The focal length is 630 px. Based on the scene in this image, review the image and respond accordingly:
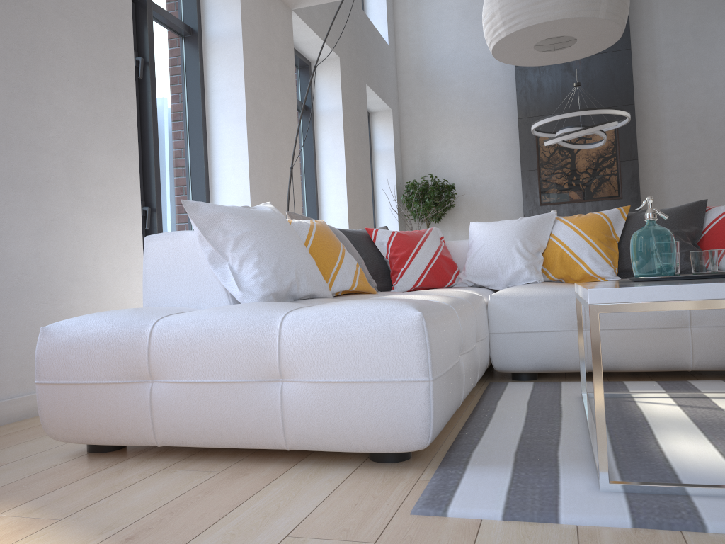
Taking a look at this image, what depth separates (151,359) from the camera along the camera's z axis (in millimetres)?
1808

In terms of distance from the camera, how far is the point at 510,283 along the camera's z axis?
3.43 m

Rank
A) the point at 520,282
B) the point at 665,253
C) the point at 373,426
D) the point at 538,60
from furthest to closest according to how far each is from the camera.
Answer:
the point at 520,282, the point at 538,60, the point at 665,253, the point at 373,426

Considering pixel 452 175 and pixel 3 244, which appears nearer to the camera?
pixel 3 244

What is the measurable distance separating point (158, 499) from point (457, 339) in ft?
3.16

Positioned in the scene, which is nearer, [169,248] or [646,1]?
[169,248]

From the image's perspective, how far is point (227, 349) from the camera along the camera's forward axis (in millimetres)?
1734

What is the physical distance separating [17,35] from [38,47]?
0.12m

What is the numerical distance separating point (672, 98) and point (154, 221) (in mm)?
7276

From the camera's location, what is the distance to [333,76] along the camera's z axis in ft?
22.8

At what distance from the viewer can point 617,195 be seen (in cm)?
831

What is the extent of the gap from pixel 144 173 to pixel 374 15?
6.14m

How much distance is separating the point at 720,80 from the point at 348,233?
7.01m

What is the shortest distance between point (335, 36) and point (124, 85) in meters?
3.91

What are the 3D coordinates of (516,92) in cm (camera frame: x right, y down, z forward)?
(214, -249, 872)

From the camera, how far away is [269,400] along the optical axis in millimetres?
1697

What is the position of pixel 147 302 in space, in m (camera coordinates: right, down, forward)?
(-0.83, 0.12, 2.42)

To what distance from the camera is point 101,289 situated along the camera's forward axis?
10.2 ft

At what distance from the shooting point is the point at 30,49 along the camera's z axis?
109 inches

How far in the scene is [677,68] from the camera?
8.41 m

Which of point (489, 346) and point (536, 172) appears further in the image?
point (536, 172)

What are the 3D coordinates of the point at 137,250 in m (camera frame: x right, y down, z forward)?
(-1.21, -0.12, 3.39)

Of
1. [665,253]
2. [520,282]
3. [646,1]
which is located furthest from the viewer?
[646,1]
